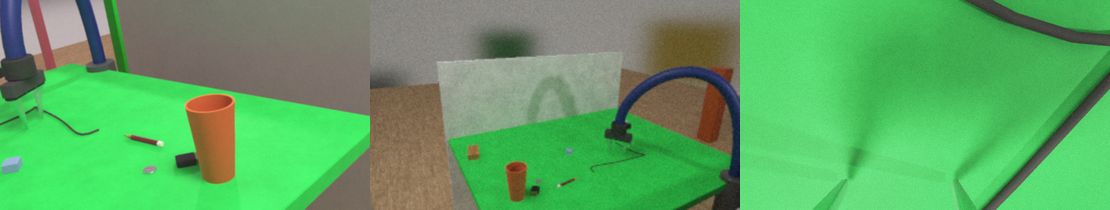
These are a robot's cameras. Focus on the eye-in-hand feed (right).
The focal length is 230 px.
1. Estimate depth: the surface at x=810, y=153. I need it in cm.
Estimated at 11.1 cm.
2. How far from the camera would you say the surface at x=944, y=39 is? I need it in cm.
I'd say 9.6 cm.
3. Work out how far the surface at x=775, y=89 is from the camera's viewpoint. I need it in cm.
The surface at x=775, y=89 sits about 10.2 cm away.
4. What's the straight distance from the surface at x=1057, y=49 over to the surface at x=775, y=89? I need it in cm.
Around 12.5 cm, point to point.
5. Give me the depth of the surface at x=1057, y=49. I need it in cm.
I'd estimate 9.8 cm.
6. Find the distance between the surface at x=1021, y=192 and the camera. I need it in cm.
The camera is 11.8 cm from the surface at x=1021, y=192.
